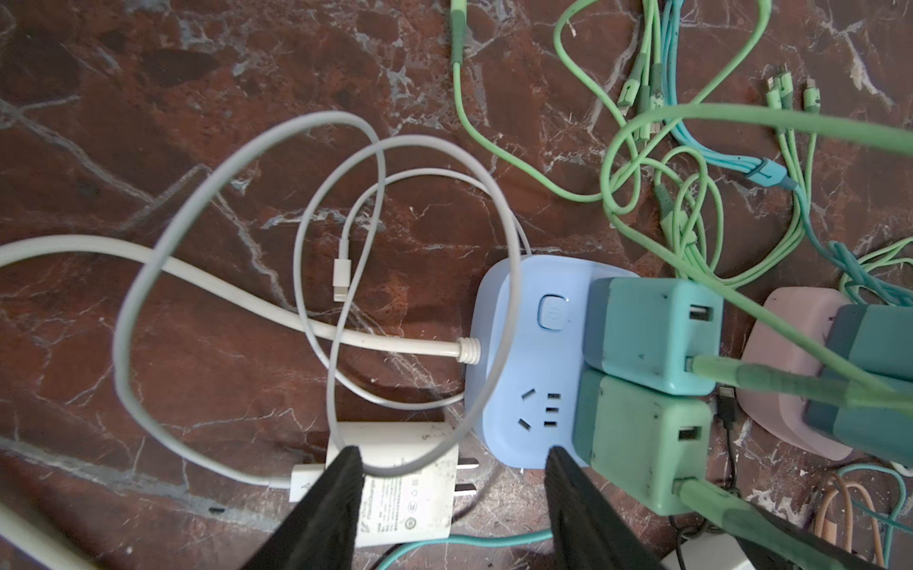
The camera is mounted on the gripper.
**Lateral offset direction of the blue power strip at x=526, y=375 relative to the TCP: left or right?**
right

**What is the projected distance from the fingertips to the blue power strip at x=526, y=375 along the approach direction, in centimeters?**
5.6 centimeters

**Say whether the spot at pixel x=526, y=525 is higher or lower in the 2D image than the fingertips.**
lower

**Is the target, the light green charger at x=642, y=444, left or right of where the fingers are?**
right

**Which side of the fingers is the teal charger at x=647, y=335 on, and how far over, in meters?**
right: 0.078 meters

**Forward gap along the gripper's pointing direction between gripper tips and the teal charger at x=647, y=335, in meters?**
0.043 meters

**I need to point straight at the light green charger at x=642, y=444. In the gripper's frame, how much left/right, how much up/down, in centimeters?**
right: 7.5 centimeters and down: 2.2 centimeters

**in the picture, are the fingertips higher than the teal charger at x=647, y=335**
no

